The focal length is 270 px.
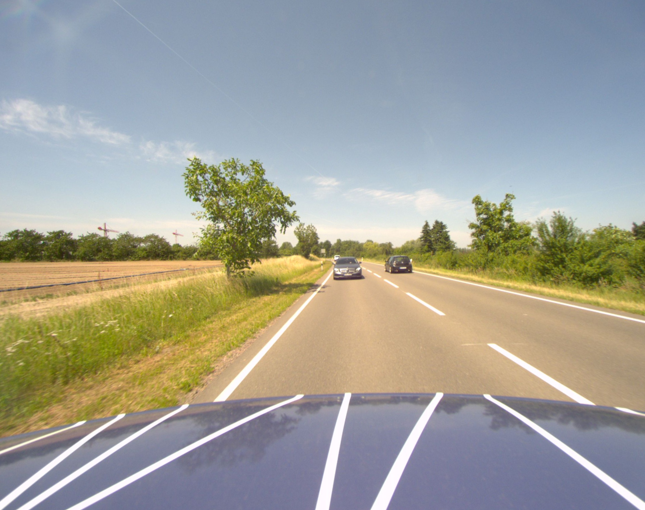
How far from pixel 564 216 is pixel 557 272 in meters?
2.66

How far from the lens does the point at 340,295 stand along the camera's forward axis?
11.4 meters

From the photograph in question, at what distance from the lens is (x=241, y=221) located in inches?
461

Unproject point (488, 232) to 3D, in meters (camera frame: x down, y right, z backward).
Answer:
(-1.71, 12.53, -19.30)

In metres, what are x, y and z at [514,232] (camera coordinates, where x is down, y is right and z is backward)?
(-1.61, 13.92, -18.39)

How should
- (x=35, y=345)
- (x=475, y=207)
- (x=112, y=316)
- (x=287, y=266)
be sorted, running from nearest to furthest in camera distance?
(x=35, y=345) → (x=112, y=316) → (x=475, y=207) → (x=287, y=266)

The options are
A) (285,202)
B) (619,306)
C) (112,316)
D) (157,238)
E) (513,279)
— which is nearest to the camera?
(112,316)

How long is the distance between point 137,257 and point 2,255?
2038cm

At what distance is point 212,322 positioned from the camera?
779 cm

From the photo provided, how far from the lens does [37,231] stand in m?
56.6

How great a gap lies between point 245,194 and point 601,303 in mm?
12887

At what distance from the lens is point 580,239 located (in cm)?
1021

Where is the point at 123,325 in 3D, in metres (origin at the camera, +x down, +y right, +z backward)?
(1.51, -4.21, -6.23)

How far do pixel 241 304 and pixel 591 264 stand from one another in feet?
44.3

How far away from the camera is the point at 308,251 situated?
53591 millimetres

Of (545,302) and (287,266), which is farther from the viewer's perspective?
(287,266)

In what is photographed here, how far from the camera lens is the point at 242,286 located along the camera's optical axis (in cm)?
1158

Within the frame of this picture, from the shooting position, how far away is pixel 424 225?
76225 millimetres

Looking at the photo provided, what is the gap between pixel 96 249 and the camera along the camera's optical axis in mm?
60527

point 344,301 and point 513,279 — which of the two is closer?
point 344,301

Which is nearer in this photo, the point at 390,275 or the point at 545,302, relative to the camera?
the point at 545,302

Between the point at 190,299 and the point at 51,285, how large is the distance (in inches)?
497

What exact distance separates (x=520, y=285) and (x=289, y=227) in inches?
454
